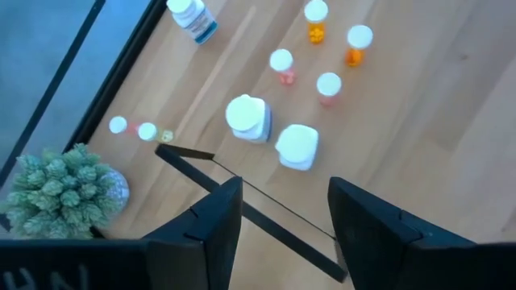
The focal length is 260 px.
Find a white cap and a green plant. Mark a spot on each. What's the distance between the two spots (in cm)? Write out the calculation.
White cap: at (282, 60), depth: about 30.9 cm
Green plant: at (60, 202), depth: about 34.2 cm
Offset in the image plane: about 34.1 cm
Depth offset = 34.2 - 30.9 = 3.3 cm
Straight-line distance = sqrt(offset in the image plane^2 + depth offset^2) = sqrt(34.1^2 + 3.3^2) = 34.3 cm
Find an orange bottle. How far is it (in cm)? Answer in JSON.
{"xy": [360, 32], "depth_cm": 29.1}
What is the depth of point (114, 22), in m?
1.581
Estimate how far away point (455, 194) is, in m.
0.346
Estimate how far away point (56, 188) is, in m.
0.330
